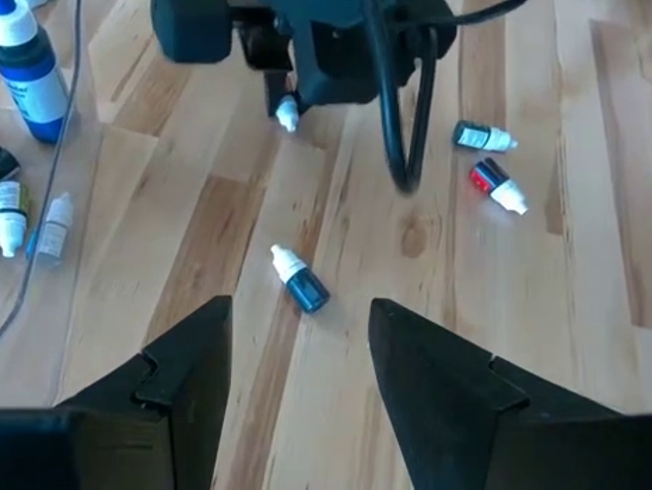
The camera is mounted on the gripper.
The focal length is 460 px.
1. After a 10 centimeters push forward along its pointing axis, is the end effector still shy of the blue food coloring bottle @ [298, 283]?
yes
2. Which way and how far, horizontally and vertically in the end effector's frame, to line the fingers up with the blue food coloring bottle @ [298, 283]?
right by 0.9 centimeters and down by 6.6 centimeters
